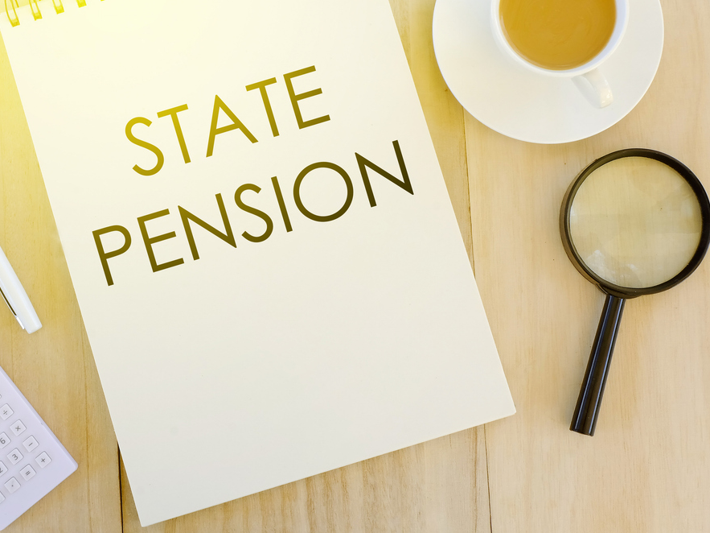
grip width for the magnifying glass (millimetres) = 78
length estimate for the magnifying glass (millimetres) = 158
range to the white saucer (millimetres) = 387
